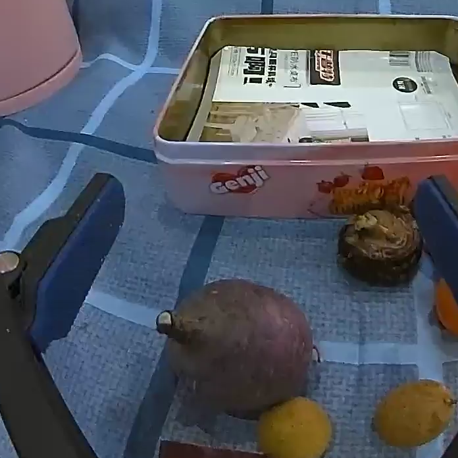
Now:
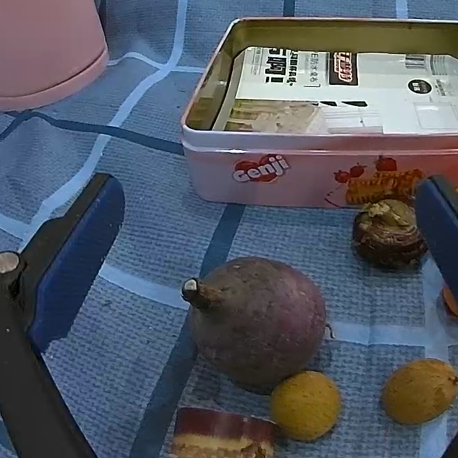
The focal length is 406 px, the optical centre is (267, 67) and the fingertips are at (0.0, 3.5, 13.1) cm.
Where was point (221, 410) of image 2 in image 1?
[205, 444]
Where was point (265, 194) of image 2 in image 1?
[245, 206]
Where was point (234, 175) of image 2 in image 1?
[211, 187]
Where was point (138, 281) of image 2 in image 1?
[115, 300]
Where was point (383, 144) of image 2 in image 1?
[369, 152]
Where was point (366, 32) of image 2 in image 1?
[347, 28]
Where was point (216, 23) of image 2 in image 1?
[192, 21]
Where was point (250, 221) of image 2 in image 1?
[230, 234]
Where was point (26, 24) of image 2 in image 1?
out of view
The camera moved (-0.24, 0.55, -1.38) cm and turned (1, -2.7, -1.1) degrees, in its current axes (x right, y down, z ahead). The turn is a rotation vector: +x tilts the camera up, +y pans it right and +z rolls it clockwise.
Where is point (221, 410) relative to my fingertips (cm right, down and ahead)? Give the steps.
Match in image 1: (205, 444)
Lens distortion: too large to triangulate
Depth by eye ~ 11.1 cm
Right of the camera ~ -1.7 cm
Down from the camera ~ 12.9 cm
From the fingertips = (right, down, depth) - fingertips = (-1.7, 12.9, 11.1) - (0.0, 3.5, 13.1) = (-1.7, 9.4, -2.0) cm
Between the fingers? no
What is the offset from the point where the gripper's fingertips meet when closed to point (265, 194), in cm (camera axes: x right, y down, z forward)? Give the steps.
Match in image 1: (245, 206)
Lens distortion: too large to triangulate
Depth by eye ~ 20.8 cm
Right of the camera ~ -0.1 cm
Down from the camera ~ 6.7 cm
From the fingertips = (right, down, depth) - fingertips = (-0.1, 6.7, 20.8) - (0.0, 3.5, 13.1) = (-0.1, 3.2, 7.7) cm
Between the fingers? no
